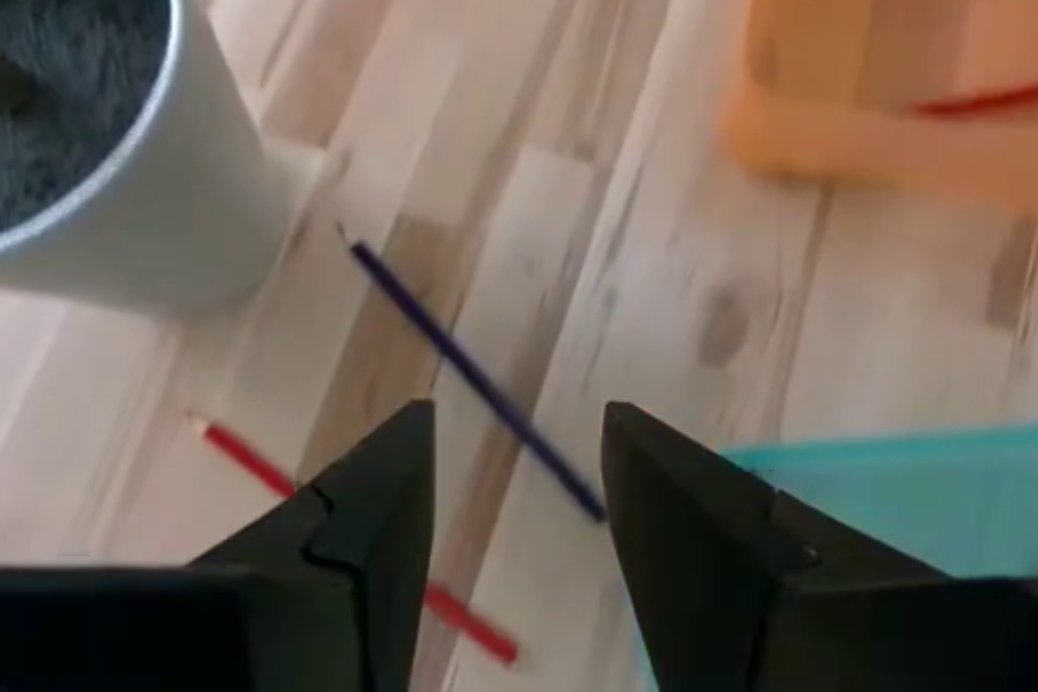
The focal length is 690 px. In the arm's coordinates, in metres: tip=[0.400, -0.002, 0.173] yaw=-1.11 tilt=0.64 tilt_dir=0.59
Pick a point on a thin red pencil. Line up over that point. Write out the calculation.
Thin red pencil: pixel (443, 604)
Where the gripper would land: (539, 485)
Error right in the picture ≈ -0.039 m
Error up in the picture ≈ -0.048 m
Picture right, in the arm's axes = (cos(yaw), sin(yaw)) = (cos(-1.11), sin(-1.11)) = (0.445, -0.896)
Picture up, in the arm's axes = (-sin(yaw), cos(yaw)) = (0.896, 0.445)
Move = error right × picture right + error up × picture up = -0.039 × (0.445, -0.896) + (-0.048) × (0.896, 0.445) = (-0.060, 0.014) m
New position = tip + move = (0.400, -0.002) + (-0.060, 0.014) = (0.340, 0.012) m
Distance to move = √((-0.060)² + 0.014²) = 0.062 m
Lined up to begin with (within 0.02 m)? 0.062 ≥ 0.02, so no
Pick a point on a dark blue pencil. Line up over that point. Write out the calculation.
Dark blue pencil: pixel (513, 417)
Where the gripper would land: (539, 485)
Error right in the picture ≈ -0.010 m
Error up in the picture ≈ 0.027 m
Picture right, in the arm's axes = (cos(yaw), sin(yaw)) = (cos(-1.11), sin(-1.11)) = (0.445, -0.896)
Picture up, in the arm's axes = (-sin(yaw), cos(yaw)) = (0.896, 0.445)
Move = error right × picture right + error up × picture up = -0.010 × (0.445, -0.896) + 0.027 × (0.896, 0.445) = (0.020, 0.021) m
New position = tip + move = (0.400, -0.002) + (0.020, 0.021) = (0.420, 0.019) m
Distance to move = √(0.020² + 0.021²) = 0.029 m
Lined up to begin with (within 0.02 m)? 0.029 ≥ 0.02, so no
